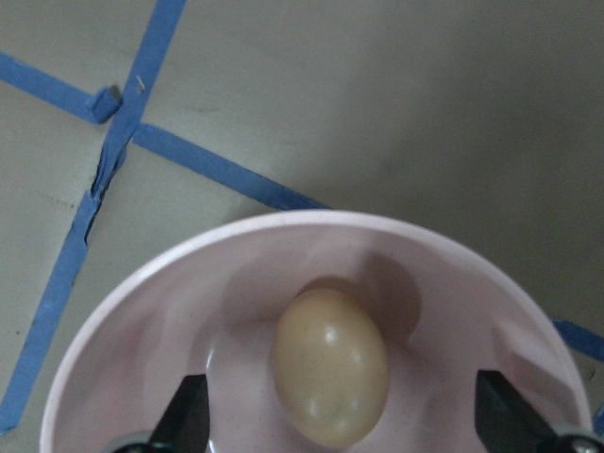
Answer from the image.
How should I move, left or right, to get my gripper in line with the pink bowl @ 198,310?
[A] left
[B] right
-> A
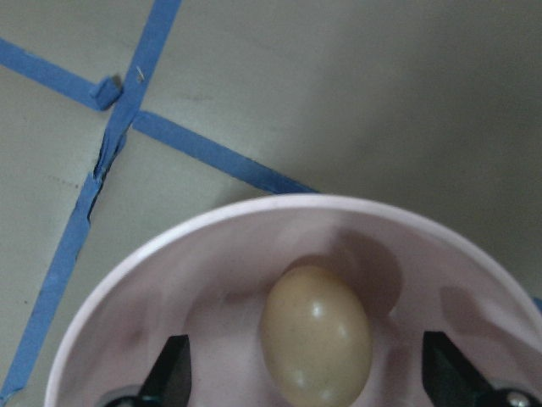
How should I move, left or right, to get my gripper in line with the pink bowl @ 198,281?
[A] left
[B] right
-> A
